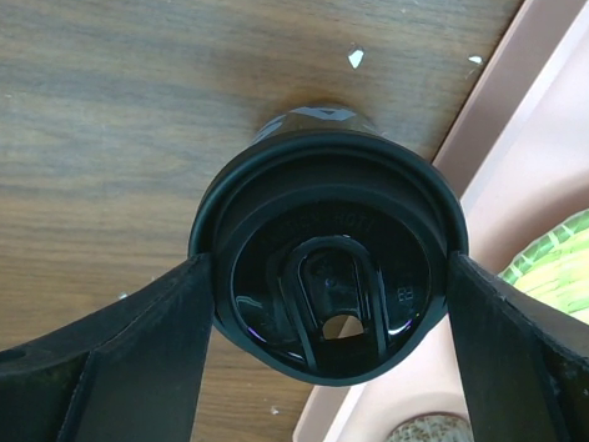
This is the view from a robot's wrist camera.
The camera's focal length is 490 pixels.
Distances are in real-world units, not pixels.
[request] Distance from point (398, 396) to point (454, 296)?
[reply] 0.193 m
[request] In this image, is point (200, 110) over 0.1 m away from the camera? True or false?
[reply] true
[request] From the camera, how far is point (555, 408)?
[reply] 0.068 m
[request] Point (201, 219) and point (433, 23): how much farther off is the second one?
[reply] 0.066 m
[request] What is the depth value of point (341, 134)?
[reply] 0.138 m
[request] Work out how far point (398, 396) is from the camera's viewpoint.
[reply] 0.297 m
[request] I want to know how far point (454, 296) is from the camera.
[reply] 0.126 m
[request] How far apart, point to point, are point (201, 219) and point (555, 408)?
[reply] 0.105 m
